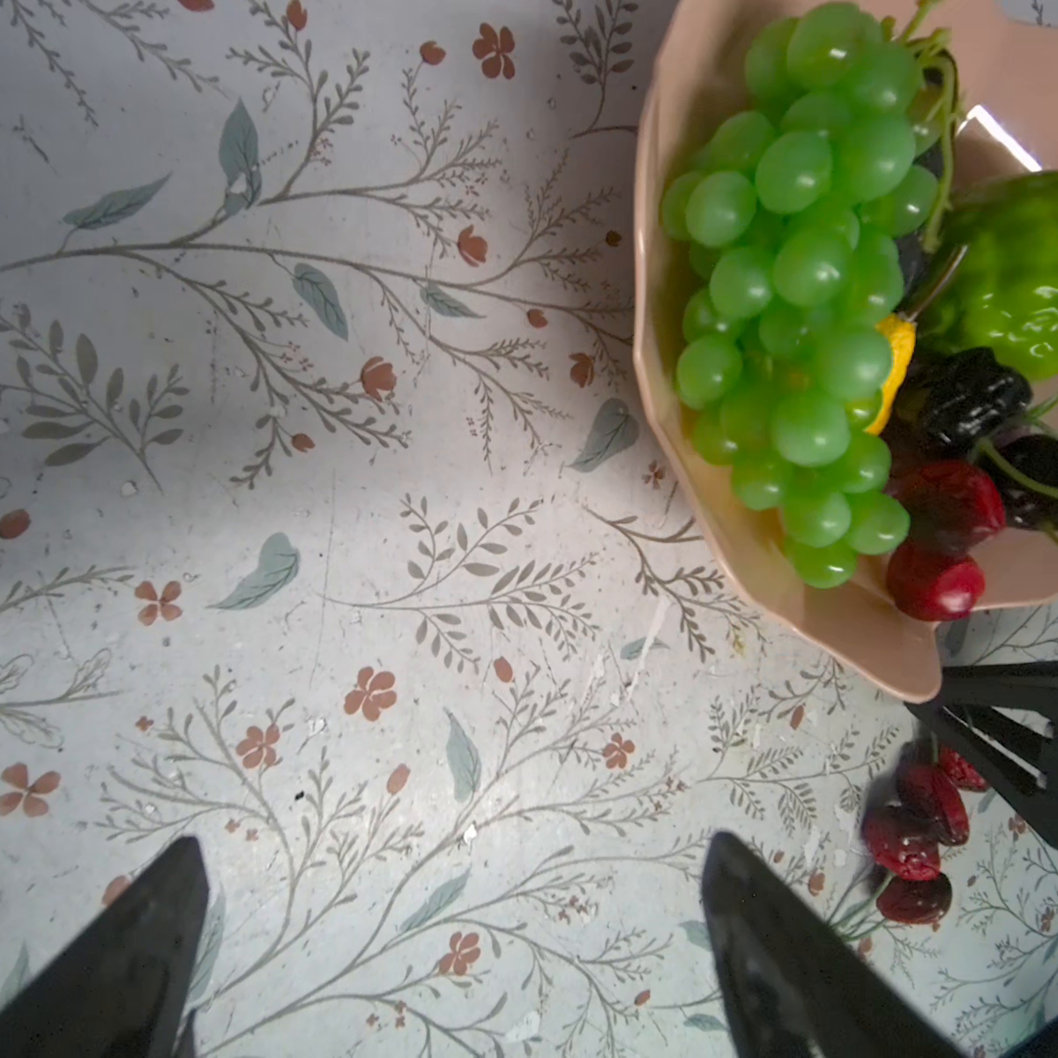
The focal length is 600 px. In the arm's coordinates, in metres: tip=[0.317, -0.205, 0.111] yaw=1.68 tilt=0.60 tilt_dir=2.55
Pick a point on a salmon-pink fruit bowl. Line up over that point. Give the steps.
Salmon-pink fruit bowl: pixel (1041, 78)
Spot straight below the gripper: (316, 699)
Gap right in the picture: about 0.256 m
Gap up in the picture: about 0.205 m
Picture right, in the arm's axes = (cos(yaw), sin(yaw)) = (cos(1.68), sin(1.68)) = (-0.109, 0.994)
Picture up, in the arm's axes = (-sin(yaw), cos(yaw)) = (-0.994, -0.109)
Move = gap right * picture right + gap up * picture up = 0.256 * (-0.109, 0.994) + 0.205 * (-0.994, -0.109) = (-0.232, 0.232) m
New position = tip + move = (0.317, -0.205) + (-0.232, 0.232) = (0.085, 0.027) m
Length of the move = sqrt((-0.232)^2 + 0.232^2) = 0.328 m
Already lined up (within 0.02 m)? 0.328 >= 0.02, so no
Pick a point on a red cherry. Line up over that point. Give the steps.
Red cherry: pixel (935, 585)
Spot straight below the gripper: (316, 699)
Gap right in the picture: about 0.195 m
Gap up in the picture: about 0.031 m
Picture right, in the arm's axes = (cos(yaw), sin(yaw)) = (cos(1.68), sin(1.68)) = (-0.109, 0.994)
Picture up, in the arm's axes = (-sin(yaw), cos(yaw)) = (-0.994, -0.109)
Move = gap right * picture right + gap up * picture up = 0.195 * (-0.109, 0.994) + 0.031 * (-0.994, -0.109) = (-0.052, 0.190) m
New position = tip + move = (0.317, -0.205) + (-0.052, 0.190) = (0.265, -0.015) m
Length of the move = sqrt((-0.052)^2 + 0.190^2) = 0.197 m
Already lined up (within 0.02 m)? 0.197 >= 0.02, so no
